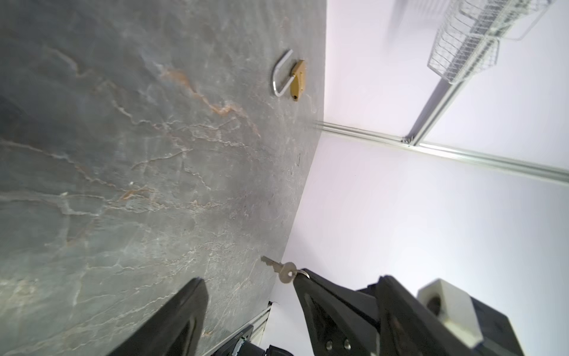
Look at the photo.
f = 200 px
the brass padlock at (298, 82) camera depth - 376 mm
planar fingertip move to the brass padlock at (298, 82) - 24 mm right; 66 mm up
